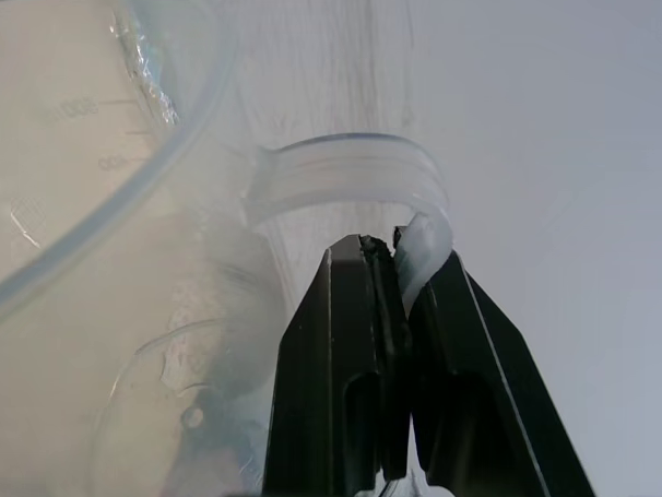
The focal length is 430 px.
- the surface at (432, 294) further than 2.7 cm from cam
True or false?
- True.
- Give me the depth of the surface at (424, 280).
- 7.0 cm.
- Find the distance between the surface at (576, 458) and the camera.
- 5.8 cm.
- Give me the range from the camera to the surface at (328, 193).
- 7.7 cm.
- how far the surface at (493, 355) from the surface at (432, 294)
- 1.2 cm.
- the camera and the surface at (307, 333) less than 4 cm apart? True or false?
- False.
